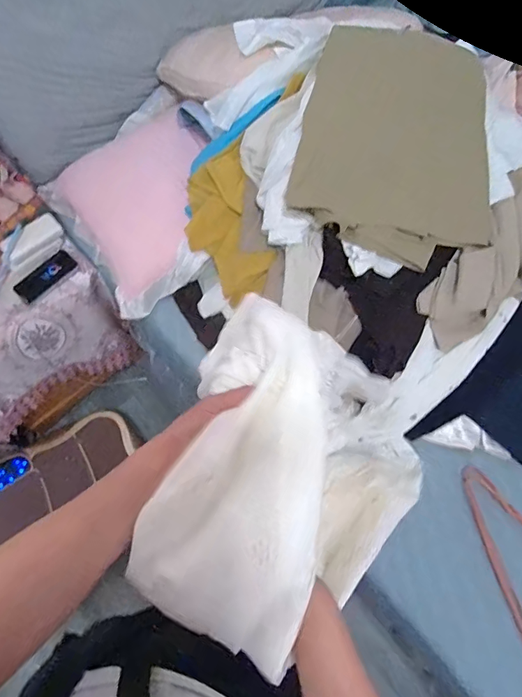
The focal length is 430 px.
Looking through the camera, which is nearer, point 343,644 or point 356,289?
point 343,644

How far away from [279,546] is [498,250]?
2.189 ft

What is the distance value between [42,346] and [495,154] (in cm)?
105.2

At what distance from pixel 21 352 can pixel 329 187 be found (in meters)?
0.783

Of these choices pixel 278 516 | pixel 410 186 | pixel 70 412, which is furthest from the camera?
pixel 70 412

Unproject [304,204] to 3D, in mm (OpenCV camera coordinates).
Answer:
(82, -270, 808)

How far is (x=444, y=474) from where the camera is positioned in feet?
2.609

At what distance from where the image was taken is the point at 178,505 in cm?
37.6

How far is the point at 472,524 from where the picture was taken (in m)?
0.754

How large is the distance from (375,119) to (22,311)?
2.787ft

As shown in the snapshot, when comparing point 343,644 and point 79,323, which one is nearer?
point 343,644

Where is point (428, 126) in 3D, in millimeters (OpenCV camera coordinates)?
(282, -372, 724)

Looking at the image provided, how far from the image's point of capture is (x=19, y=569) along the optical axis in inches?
13.09

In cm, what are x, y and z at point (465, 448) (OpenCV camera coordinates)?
(37.8, 18.5, 79.8)

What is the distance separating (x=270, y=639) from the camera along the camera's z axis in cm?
37.3

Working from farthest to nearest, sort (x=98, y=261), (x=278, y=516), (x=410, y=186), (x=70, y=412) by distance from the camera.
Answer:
(x=70, y=412) → (x=98, y=261) → (x=410, y=186) → (x=278, y=516)

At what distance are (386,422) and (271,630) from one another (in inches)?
19.45

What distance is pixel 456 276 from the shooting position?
0.780m

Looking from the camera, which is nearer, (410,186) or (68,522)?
(68,522)

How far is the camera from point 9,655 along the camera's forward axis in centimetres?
32.4

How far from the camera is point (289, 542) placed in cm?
35.8

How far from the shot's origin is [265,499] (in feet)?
1.208

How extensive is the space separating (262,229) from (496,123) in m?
0.486
